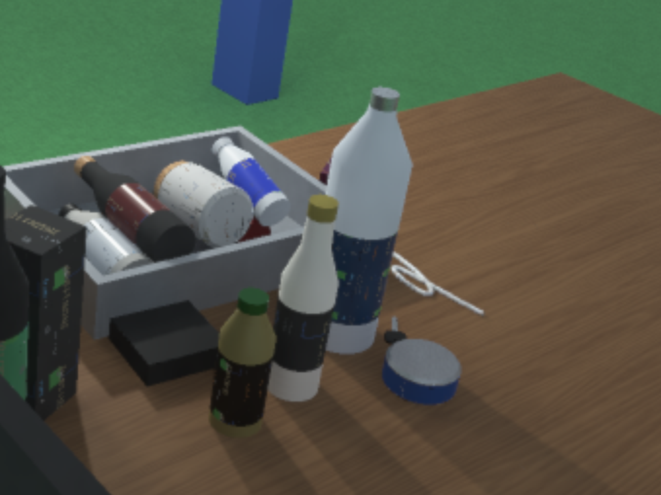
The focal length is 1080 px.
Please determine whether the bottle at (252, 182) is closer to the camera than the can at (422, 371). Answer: No
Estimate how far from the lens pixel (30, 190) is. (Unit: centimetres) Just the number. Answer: 140
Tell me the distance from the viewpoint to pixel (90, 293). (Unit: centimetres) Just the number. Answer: 119
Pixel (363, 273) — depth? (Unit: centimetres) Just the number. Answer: 121
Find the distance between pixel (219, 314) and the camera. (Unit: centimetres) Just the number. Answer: 129
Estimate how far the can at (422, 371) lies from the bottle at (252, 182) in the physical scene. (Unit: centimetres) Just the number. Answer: 35
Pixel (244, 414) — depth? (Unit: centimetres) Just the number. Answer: 109
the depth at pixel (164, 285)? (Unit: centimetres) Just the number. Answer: 123
